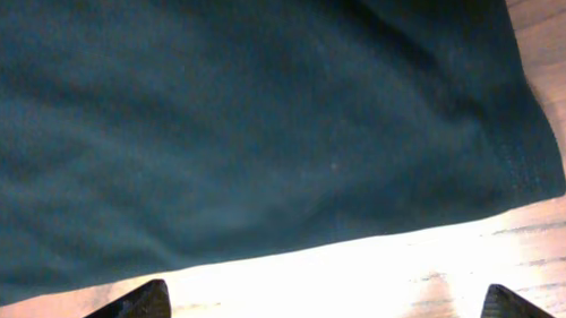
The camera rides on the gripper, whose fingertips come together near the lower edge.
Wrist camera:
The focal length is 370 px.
(1) How far away is the black fabric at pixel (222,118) from the hand's fingertips? A rough figure will do.
Solution: roughly 4 inches
